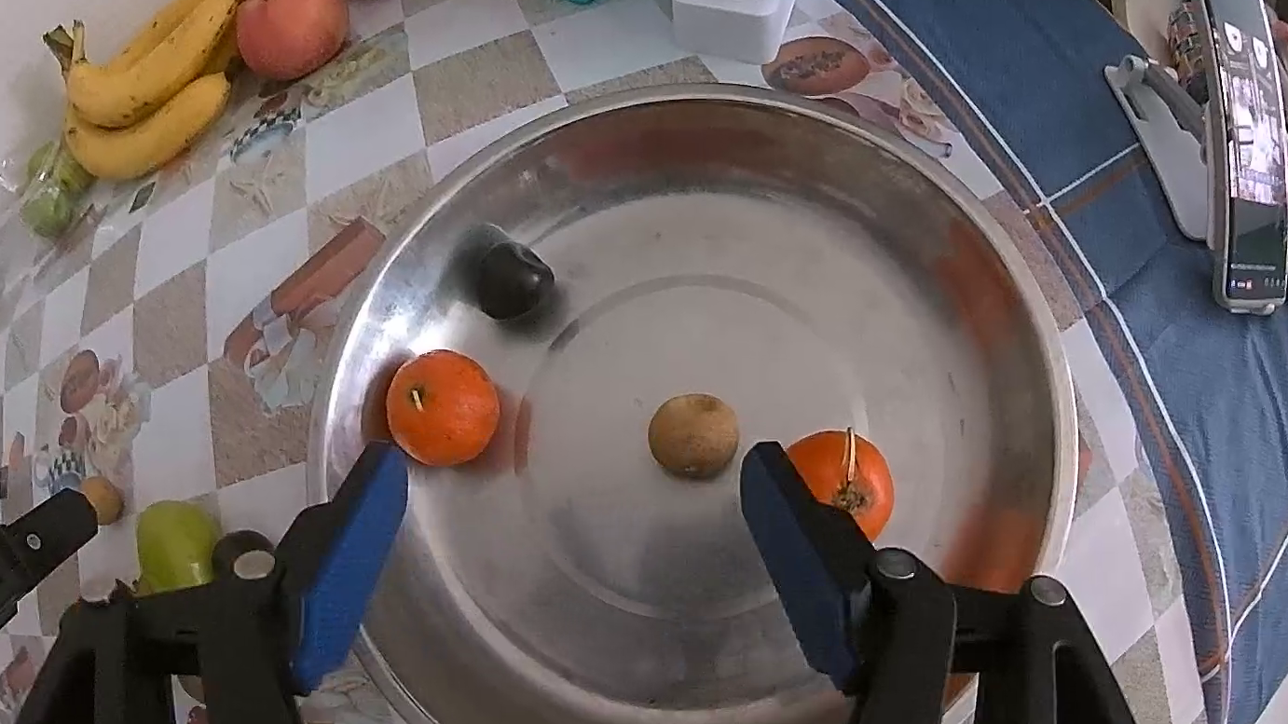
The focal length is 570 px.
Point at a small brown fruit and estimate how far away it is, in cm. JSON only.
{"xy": [693, 429], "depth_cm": 15.4}
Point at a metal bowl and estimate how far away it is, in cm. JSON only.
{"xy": [574, 622], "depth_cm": 15.8}
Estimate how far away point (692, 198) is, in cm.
20.7
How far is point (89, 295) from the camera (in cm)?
28.3
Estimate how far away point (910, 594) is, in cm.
6.0
